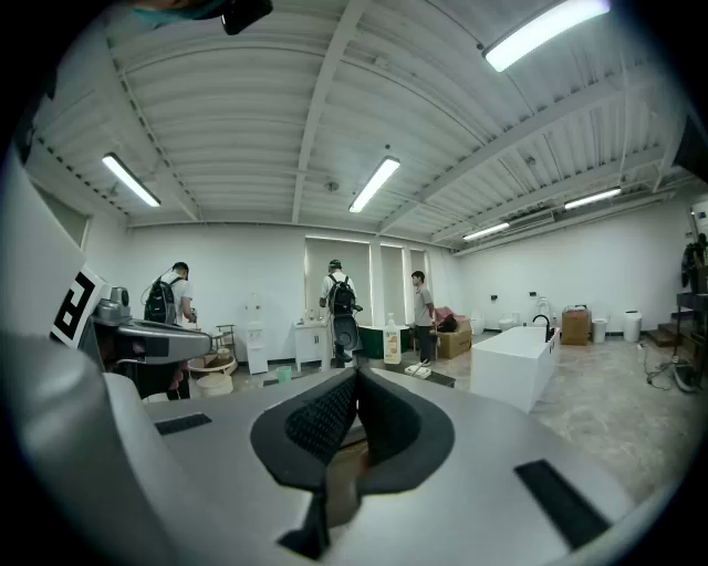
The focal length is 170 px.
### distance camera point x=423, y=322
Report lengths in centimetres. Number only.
257.8

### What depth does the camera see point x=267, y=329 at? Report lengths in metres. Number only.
2.998

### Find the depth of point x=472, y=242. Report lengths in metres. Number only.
4.744

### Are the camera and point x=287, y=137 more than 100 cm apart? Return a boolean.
True

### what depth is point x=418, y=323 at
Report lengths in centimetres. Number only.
262.9

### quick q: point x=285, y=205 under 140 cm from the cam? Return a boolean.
False

